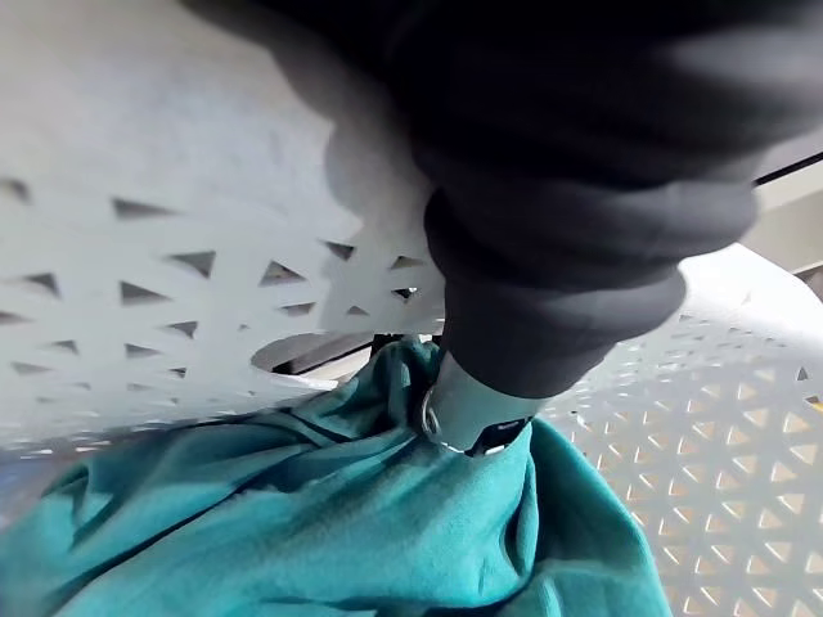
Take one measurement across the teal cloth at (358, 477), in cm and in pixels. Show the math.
Real size: about 16.9 cm
Edges: (63, 477), (599, 477)
Size in the image = 599 - 63 = 536 px
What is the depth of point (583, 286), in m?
0.062
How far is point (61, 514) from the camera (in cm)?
11.2
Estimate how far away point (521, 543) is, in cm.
10.3
